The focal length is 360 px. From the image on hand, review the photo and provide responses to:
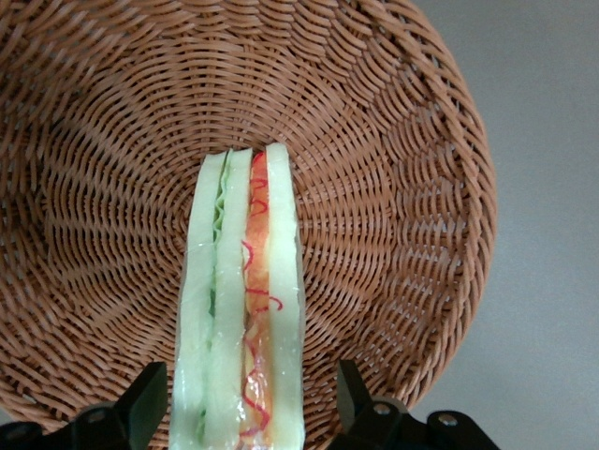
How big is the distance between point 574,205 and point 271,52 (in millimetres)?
224

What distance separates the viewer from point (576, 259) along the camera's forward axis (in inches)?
10.03

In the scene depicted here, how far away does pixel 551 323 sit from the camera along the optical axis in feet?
0.87

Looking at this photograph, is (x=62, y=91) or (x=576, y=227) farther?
(x=576, y=227)

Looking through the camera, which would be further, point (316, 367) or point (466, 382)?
point (466, 382)

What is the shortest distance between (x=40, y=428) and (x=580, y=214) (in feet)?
1.03

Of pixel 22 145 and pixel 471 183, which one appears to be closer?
pixel 471 183

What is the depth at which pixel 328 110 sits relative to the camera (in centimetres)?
20.9

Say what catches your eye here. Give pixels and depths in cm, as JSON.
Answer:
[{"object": "sandwich", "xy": [245, 310], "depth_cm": 14.6}]

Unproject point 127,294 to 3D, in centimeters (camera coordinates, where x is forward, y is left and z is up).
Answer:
(22.6, 10.9, -4.1)

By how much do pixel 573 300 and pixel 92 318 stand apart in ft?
1.08

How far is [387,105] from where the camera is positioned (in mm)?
196

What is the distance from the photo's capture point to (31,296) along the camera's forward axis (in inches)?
8.38

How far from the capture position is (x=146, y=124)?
8.15 inches

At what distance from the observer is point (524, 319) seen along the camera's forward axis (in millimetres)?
262

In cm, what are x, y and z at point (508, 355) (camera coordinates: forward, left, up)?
(26.8, -15.3, -9.3)

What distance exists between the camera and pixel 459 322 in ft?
0.64
